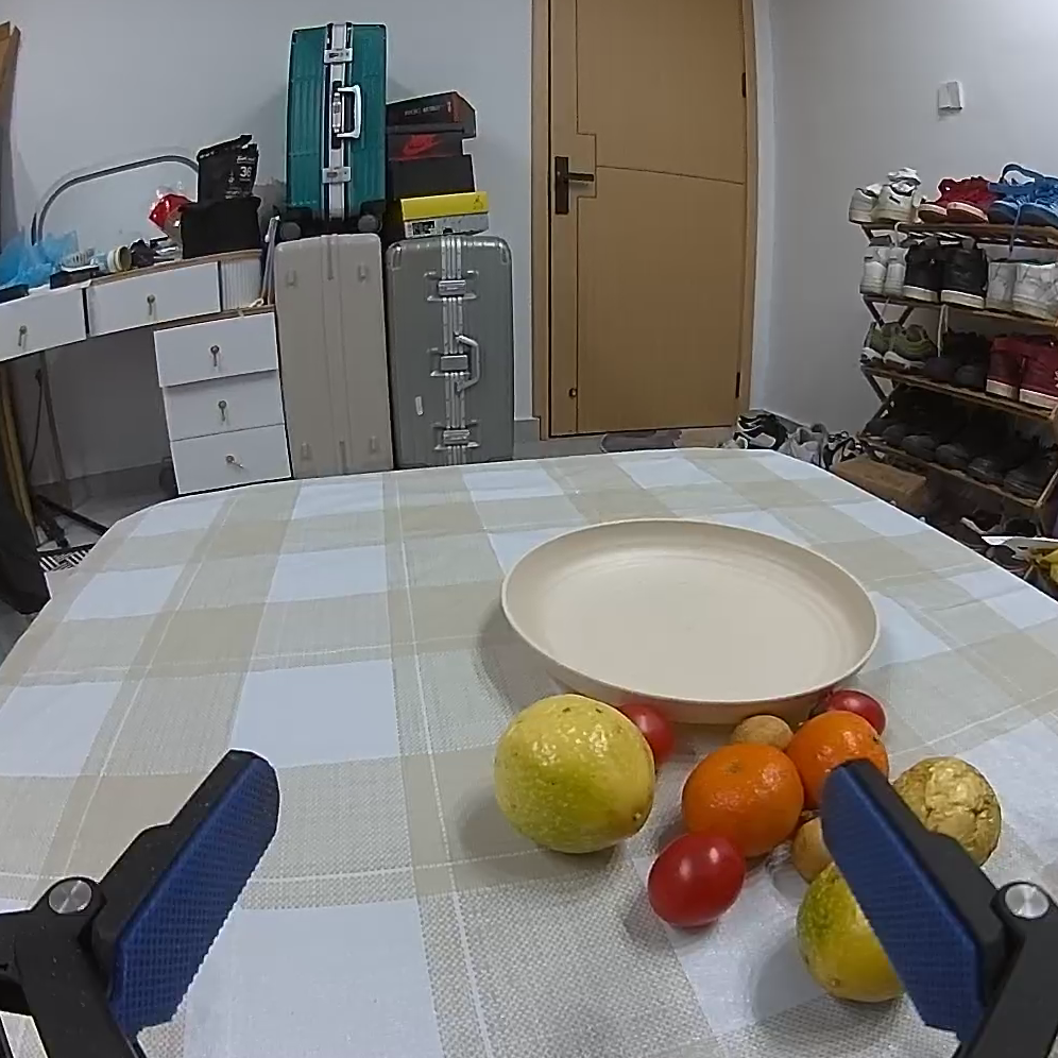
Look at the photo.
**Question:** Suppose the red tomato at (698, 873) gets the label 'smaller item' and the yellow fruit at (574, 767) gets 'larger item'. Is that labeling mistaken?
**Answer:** No

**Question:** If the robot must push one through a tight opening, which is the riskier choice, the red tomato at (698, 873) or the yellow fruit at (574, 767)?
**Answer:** The yellow fruit

